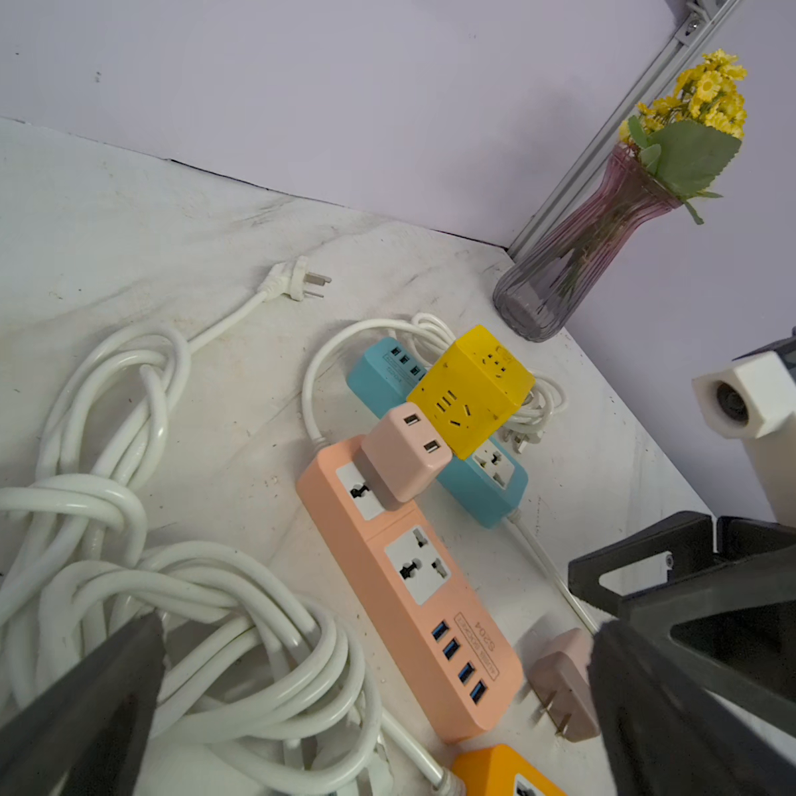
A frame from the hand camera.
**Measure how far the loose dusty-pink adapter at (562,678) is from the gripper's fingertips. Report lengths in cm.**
22.6

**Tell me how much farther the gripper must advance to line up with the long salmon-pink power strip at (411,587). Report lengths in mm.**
110

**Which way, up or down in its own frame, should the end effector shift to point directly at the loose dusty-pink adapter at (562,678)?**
down

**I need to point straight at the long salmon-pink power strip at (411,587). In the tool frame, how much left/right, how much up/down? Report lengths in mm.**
15 to the right; 111 down

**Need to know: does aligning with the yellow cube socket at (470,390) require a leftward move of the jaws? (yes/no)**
no

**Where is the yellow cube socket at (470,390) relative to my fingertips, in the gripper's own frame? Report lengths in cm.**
6.0 to the right; 5.1 down; 21.6 forward

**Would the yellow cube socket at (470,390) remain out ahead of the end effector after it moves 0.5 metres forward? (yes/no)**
no

